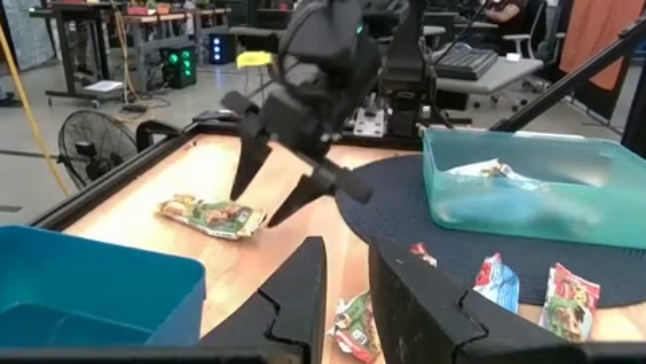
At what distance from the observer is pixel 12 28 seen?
11.263ft

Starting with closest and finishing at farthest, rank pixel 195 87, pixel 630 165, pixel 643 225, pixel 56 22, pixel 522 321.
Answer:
pixel 522 321, pixel 643 225, pixel 630 165, pixel 56 22, pixel 195 87

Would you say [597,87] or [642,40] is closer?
[642,40]

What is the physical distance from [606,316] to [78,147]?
72.68 inches

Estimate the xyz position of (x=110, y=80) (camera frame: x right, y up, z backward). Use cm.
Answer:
(-176.2, 83.5, -347.3)

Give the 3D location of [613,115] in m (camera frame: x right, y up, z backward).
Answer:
(2.173, 0.498, -3.315)

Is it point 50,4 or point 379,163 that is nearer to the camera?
point 379,163

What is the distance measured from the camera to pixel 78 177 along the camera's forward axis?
179.0 cm

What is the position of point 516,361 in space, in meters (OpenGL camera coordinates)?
(0.021, -0.019, -0.047)

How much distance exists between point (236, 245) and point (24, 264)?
17.9cm

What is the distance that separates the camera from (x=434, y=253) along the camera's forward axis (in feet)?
1.420

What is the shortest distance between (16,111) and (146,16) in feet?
4.304

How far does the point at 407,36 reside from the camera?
653 mm

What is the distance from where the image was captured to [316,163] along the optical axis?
0.416 m

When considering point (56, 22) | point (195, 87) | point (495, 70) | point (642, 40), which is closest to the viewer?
point (642, 40)

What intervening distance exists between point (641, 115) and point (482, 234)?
36.7 centimetres

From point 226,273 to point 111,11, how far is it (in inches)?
143.36

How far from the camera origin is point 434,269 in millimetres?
86

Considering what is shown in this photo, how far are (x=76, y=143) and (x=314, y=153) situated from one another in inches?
66.21

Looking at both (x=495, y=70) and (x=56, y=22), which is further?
(x=56, y=22)

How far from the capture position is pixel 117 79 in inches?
139.01

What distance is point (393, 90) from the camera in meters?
0.716

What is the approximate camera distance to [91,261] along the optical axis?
308mm
